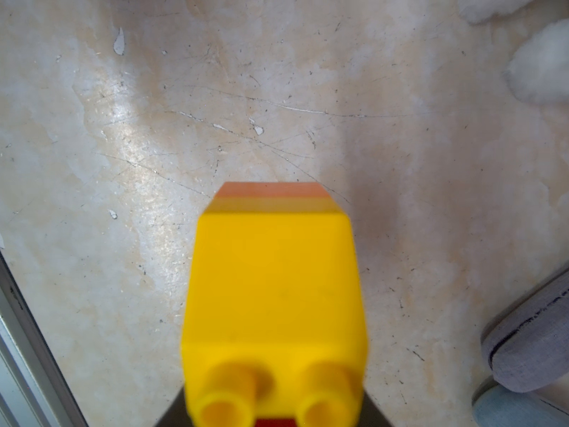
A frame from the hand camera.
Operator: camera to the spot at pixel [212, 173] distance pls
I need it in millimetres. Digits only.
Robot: 199
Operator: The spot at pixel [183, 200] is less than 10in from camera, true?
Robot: yes
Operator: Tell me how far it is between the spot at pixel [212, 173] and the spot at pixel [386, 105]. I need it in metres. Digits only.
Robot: 0.154
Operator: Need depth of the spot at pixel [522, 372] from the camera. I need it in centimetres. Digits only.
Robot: 23.9
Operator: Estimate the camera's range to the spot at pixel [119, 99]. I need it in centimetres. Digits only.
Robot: 17.8
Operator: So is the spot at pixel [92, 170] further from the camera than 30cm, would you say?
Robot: no
